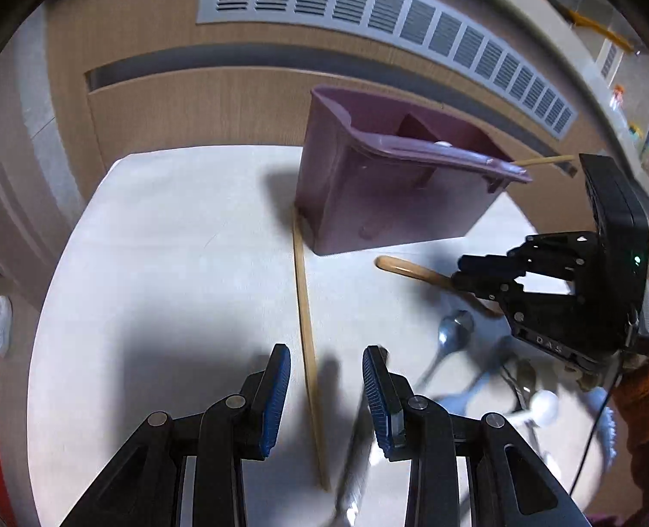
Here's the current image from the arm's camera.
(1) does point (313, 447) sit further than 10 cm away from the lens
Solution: Yes.
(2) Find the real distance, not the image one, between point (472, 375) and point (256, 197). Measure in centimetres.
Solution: 23.0 cm.
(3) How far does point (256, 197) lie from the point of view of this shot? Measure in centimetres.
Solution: 22.3 cm.
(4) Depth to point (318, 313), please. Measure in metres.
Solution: 0.170 m.
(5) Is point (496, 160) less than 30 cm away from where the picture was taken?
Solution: Yes.
